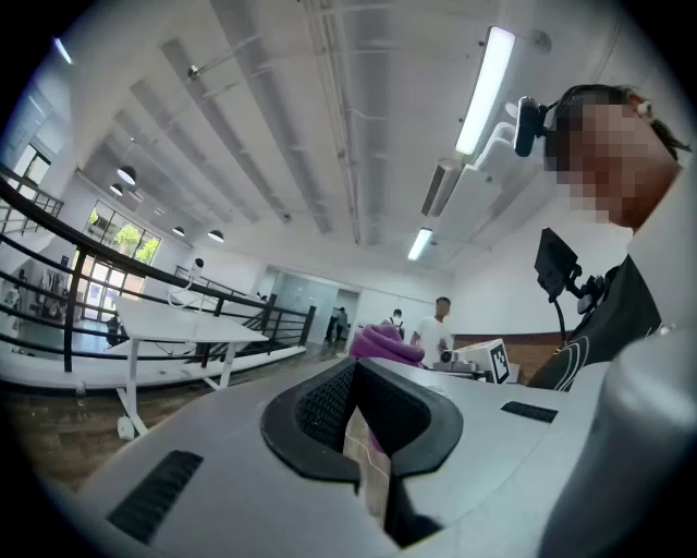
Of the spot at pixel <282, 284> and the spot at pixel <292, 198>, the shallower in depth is the spot at pixel <292, 198>.
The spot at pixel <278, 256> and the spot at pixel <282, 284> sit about 7.1 feet from each other.
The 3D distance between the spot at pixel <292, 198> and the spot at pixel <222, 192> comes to 8.2 feet.
